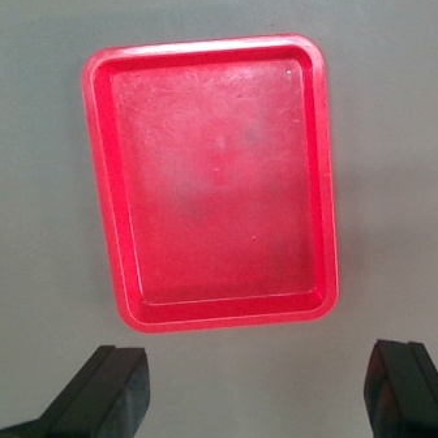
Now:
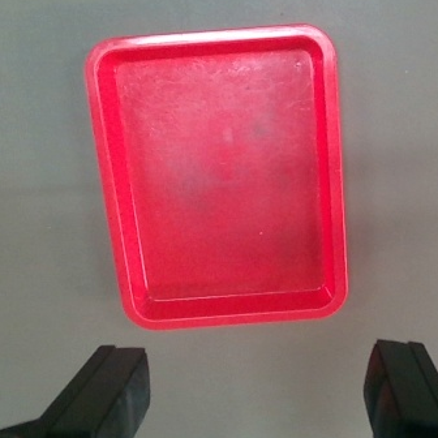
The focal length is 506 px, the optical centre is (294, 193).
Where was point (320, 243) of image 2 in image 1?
[311, 246]
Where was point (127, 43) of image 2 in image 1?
[122, 53]
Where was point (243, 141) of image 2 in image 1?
[235, 147]
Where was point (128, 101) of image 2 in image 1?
[123, 109]
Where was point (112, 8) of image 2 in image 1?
[108, 19]
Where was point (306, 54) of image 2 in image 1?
[296, 62]
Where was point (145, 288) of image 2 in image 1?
[140, 292]
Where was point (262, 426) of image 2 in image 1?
[256, 429]
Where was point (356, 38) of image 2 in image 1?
[344, 47]
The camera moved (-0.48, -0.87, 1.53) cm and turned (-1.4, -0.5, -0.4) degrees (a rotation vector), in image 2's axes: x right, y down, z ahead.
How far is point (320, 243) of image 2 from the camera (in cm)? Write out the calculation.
Same point in image 1: (311, 246)
Lens distortion: small
With the camera's turn undone = (311, 246) rotated by (1.4, 0.5, 0.4) degrees = (315, 234)
Disparity in y = 234 − 243 = -9 px, too small to triangulate
Estimated depth ≈ 60.2 cm
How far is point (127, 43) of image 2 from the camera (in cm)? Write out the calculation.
Same point in image 1: (122, 53)
Lens distortion: small
With the camera's turn undone = (122, 53) rotated by (1.4, 0.5, 0.4) degrees = (127, 39)
Disparity in y = 39 − 43 = -4 px, too small to triangulate
Estimated depth ≈ 52.5 cm
